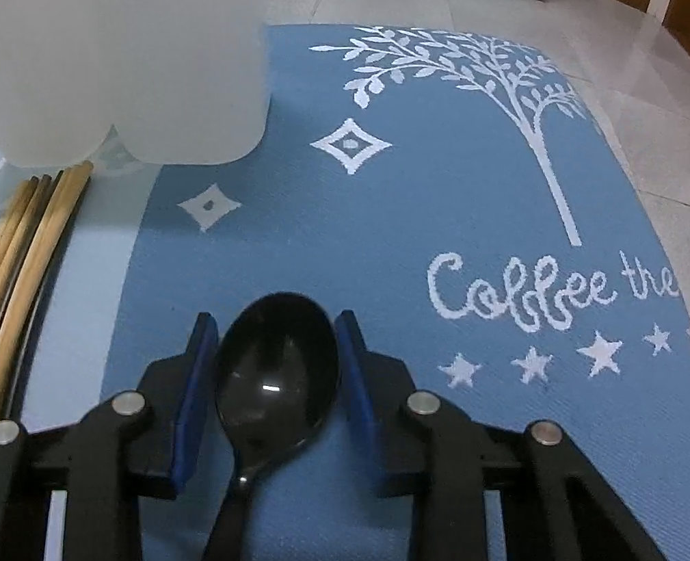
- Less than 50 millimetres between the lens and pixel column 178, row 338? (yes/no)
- No
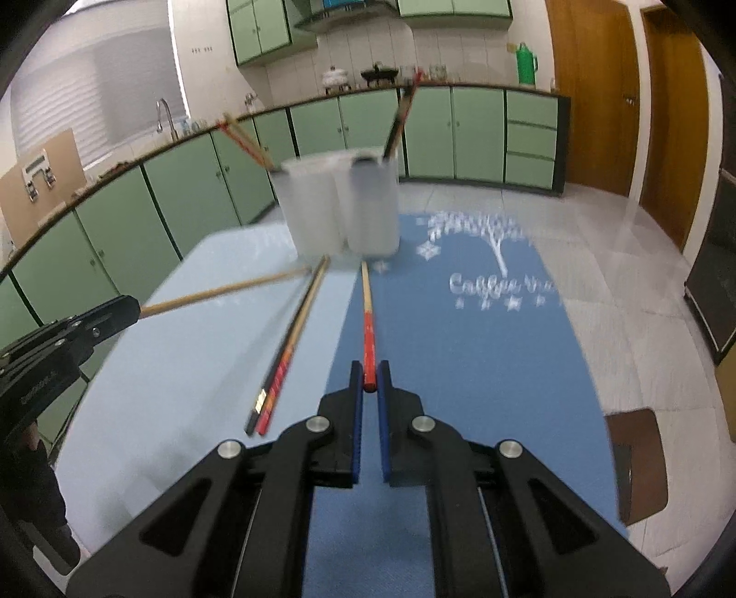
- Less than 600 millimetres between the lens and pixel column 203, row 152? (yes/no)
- No
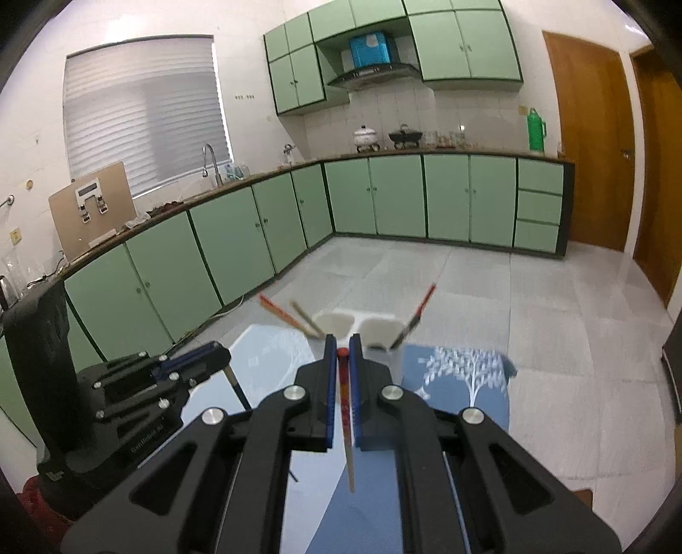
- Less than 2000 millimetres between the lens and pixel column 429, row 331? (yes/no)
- Yes
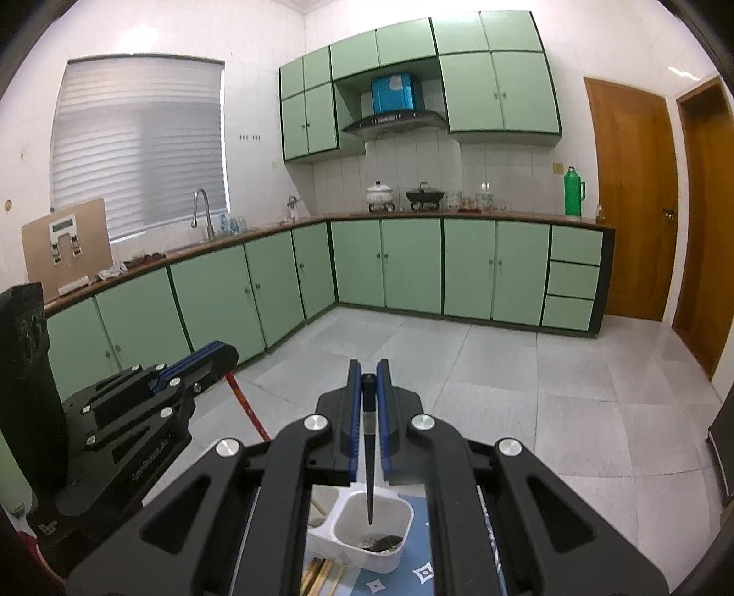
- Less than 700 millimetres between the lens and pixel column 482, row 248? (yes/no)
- No
